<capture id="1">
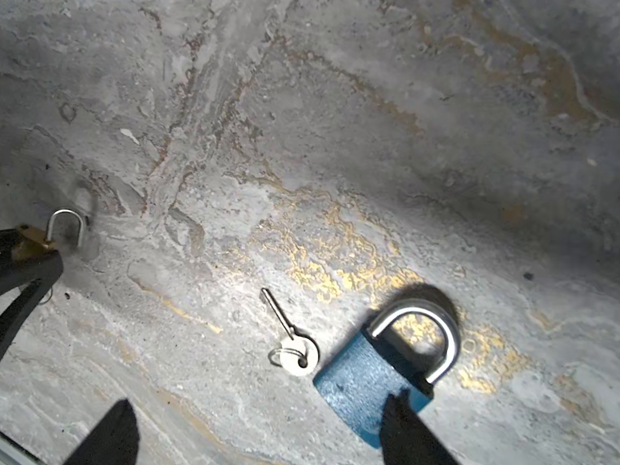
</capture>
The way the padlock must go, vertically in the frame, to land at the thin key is up.
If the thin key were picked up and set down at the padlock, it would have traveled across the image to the right.
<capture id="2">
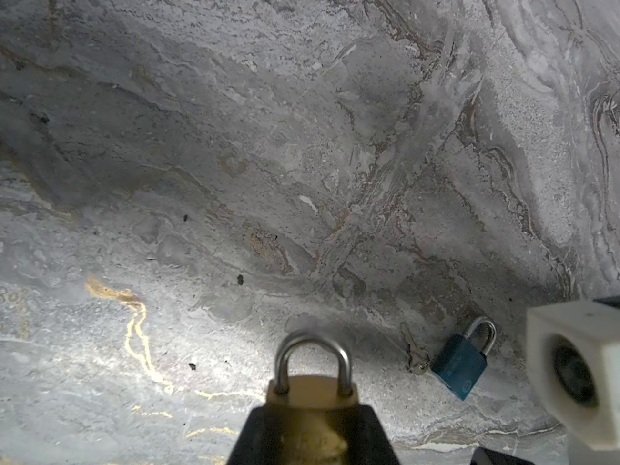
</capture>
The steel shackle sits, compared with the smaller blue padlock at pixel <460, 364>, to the left in the photo.
